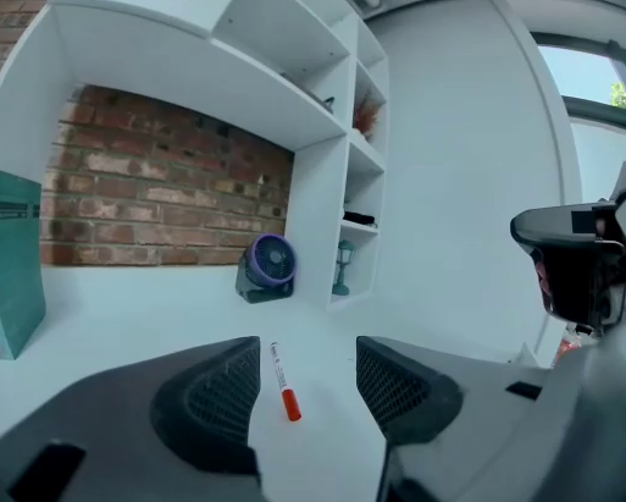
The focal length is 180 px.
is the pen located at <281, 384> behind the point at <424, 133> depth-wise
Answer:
no
